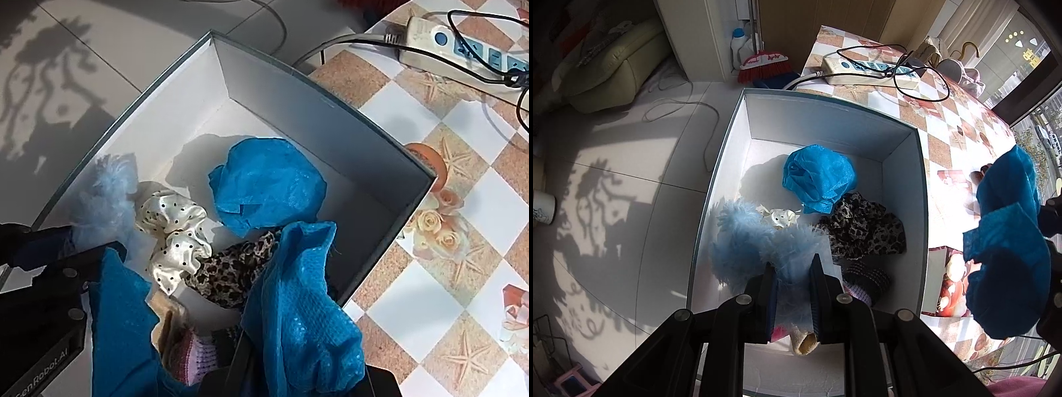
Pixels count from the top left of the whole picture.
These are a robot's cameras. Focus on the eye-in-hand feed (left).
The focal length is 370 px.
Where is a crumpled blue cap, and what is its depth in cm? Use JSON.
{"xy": [267, 188], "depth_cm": 24.7}
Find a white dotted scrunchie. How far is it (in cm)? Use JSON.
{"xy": [172, 237], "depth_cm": 27.0}
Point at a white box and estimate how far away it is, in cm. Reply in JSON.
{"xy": [345, 110], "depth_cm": 23.7}
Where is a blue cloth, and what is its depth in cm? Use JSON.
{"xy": [303, 326], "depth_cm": 9.6}
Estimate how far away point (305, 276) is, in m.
0.103
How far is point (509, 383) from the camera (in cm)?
28.7
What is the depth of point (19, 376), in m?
0.089
